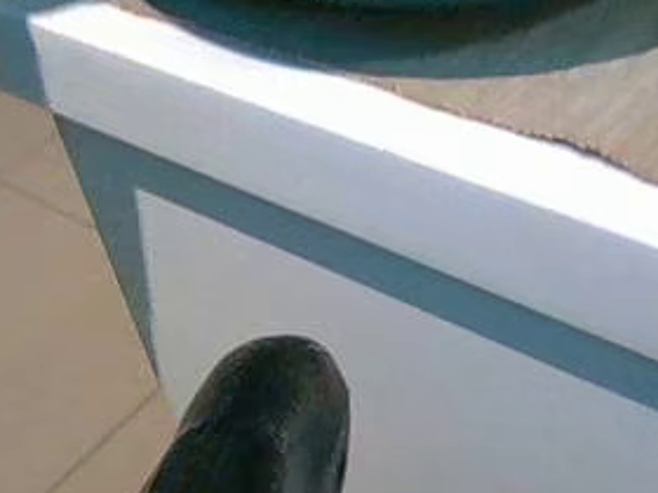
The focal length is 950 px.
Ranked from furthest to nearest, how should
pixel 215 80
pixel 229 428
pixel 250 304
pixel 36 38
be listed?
pixel 250 304 → pixel 36 38 → pixel 215 80 → pixel 229 428

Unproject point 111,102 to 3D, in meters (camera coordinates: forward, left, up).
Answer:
(0.292, 0.062, 0.042)

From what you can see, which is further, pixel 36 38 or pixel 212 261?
pixel 212 261

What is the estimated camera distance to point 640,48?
0.246 meters

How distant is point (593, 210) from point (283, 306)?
0.516 ft

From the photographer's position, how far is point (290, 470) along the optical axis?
0.078m

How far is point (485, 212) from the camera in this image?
218mm

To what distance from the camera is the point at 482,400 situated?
29.2cm

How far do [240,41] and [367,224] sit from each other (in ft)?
0.210

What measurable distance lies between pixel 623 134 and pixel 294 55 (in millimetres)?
92

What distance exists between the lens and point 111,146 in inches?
13.93

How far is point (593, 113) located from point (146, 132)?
5.19 inches

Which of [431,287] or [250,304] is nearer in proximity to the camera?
[431,287]

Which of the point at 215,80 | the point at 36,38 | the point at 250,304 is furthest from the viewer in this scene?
the point at 250,304

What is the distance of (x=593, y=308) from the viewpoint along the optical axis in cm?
21.1

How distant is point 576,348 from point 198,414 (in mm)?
180

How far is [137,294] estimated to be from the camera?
1.391 feet

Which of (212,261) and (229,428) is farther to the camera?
(212,261)

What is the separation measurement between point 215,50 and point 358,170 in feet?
0.193

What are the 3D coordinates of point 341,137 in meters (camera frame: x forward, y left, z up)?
(0.235, -0.004, 0.026)

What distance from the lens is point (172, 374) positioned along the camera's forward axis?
45.5 centimetres

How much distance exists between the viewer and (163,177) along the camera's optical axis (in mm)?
340

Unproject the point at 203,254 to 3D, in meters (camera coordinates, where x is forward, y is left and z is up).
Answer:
(0.355, 0.045, -0.004)
